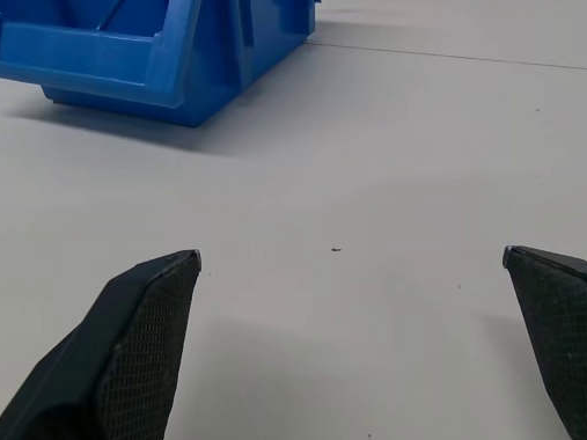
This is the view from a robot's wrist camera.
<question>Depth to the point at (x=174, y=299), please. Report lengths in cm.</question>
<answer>roughly 8.6 cm</answer>
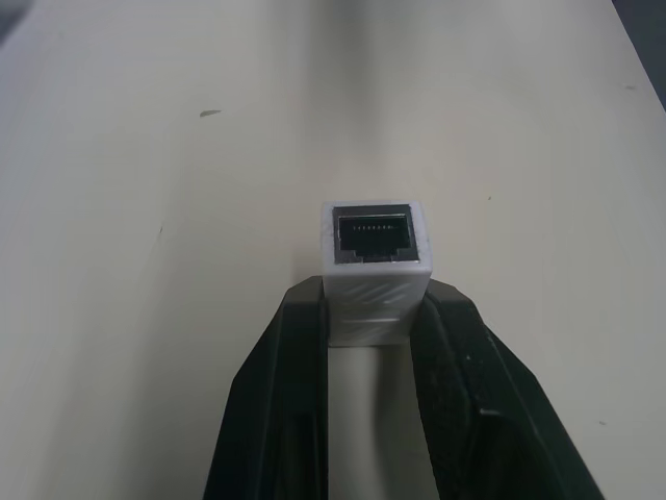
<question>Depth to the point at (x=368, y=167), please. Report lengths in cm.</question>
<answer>roughly 13.3 cm</answer>
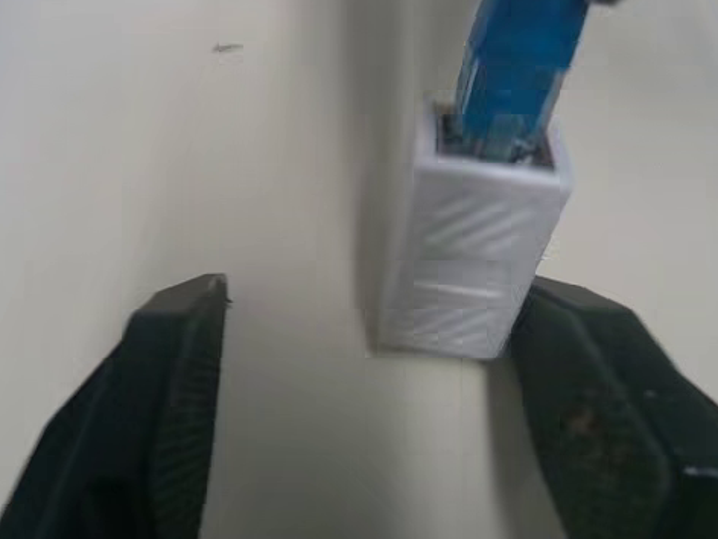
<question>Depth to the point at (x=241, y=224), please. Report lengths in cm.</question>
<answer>roughly 11.5 cm</answer>
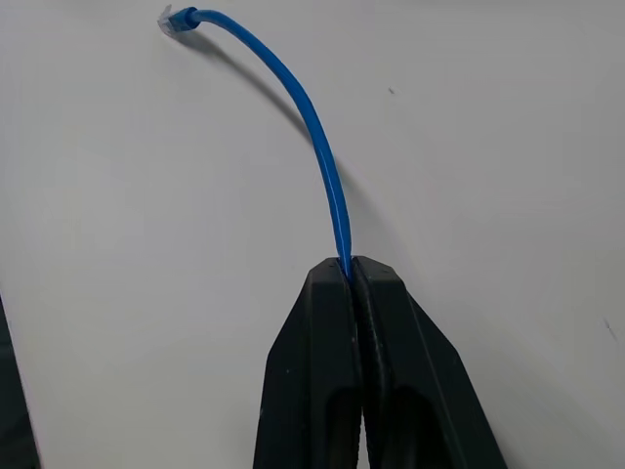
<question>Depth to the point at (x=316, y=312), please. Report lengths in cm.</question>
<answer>roughly 7.0 cm</answer>
